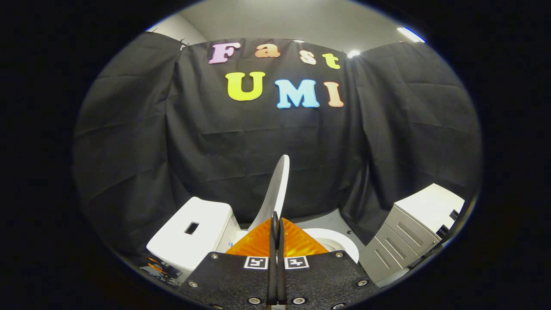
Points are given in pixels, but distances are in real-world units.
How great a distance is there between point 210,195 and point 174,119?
78.5 centimetres

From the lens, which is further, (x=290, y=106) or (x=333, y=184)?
(x=333, y=184)

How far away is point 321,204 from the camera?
49.30 inches

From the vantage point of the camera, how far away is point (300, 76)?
1.08 metres

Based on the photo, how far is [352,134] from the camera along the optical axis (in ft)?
4.02

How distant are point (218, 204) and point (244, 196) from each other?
63.2 centimetres

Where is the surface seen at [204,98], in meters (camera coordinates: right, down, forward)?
(-0.618, -0.589, 0.936)

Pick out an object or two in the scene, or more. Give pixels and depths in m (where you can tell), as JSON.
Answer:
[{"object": "white tank", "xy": [191, 234], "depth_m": 0.275}, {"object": "white toilet lid", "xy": [277, 184]}, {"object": "white seat ring", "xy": [340, 243]}]

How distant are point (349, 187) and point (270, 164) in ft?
2.79

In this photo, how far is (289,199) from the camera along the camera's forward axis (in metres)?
1.15

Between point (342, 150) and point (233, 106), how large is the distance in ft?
3.52

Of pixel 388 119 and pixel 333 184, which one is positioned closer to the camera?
pixel 388 119

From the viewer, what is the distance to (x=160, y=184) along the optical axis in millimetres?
695

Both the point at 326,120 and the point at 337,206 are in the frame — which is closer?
the point at 326,120

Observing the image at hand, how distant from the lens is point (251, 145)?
1070 millimetres

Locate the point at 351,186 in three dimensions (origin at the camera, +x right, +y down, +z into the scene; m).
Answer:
(0.718, 0.299, 1.273)

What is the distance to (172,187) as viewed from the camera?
0.82 m

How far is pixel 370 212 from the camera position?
3.258ft
